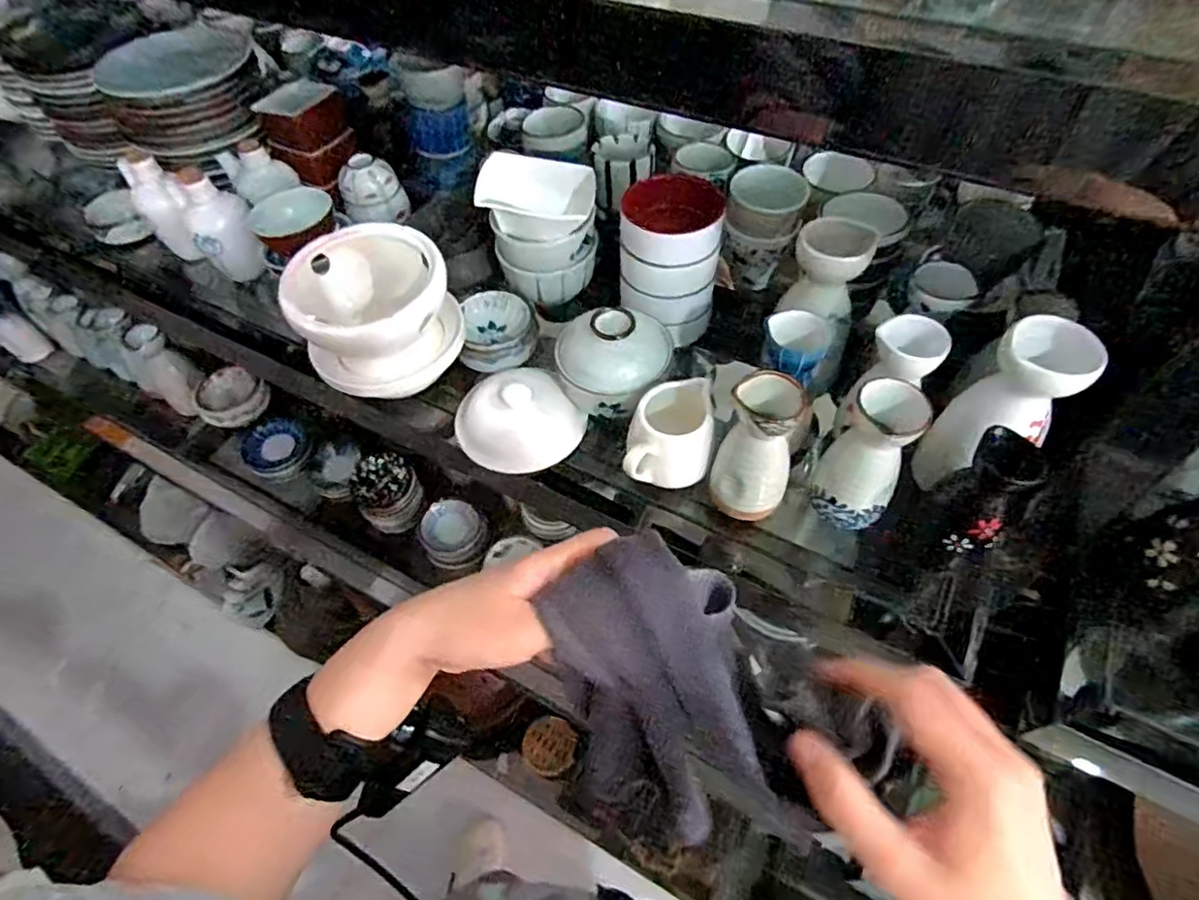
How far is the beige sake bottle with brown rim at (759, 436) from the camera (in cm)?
47.5
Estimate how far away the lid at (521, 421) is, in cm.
57.7
